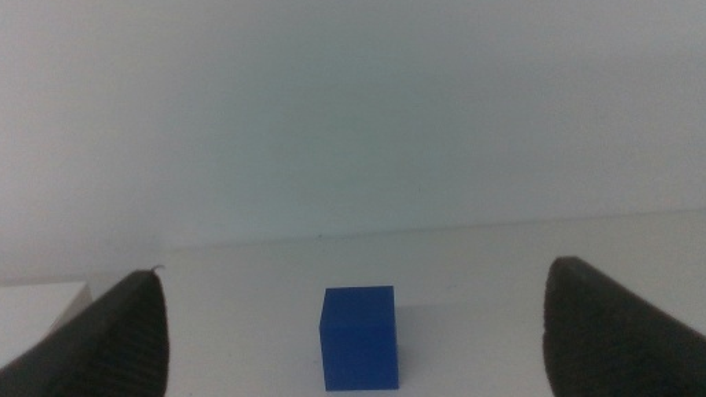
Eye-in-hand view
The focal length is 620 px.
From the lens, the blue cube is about 413 millimeters away.
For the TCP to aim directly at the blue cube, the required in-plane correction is 13 millimeters to the right and 191 millimeters down.
